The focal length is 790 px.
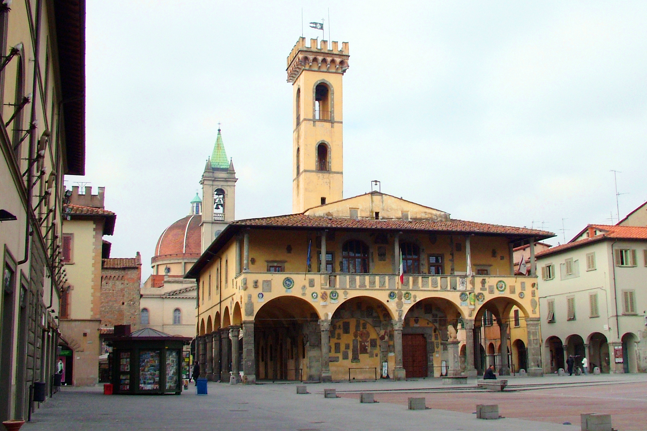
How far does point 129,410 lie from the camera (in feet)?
60.3

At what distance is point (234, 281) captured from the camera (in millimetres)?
37656

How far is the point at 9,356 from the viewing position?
1152 centimetres

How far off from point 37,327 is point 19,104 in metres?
6.78

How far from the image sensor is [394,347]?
38.4 meters

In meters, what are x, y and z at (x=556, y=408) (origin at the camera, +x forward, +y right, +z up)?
(17.80, 5.24, -4.33)

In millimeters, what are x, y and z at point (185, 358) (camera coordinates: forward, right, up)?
(69438, -12067, -12499)

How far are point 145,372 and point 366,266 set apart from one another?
51.3 ft

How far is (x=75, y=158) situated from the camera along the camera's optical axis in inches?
1020

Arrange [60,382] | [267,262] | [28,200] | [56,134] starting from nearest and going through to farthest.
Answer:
[28,200] < [56,134] < [60,382] < [267,262]

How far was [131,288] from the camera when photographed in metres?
57.3

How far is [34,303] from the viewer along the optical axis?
15.1m

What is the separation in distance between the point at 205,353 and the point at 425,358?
16.4 metres

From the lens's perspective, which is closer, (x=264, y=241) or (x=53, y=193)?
(x=53, y=193)

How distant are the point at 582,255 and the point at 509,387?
2085 centimetres

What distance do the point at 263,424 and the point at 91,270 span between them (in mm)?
26024

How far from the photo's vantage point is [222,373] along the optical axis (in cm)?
4206

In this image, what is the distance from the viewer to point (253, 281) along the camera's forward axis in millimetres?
35250

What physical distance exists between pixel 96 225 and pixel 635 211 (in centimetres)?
3326

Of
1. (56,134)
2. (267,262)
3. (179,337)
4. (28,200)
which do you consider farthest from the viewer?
(267,262)

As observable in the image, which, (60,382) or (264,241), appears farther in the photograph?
(264,241)

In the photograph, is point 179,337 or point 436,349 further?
point 436,349

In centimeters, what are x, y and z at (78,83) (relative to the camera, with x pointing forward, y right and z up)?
(1859, -574, 310)
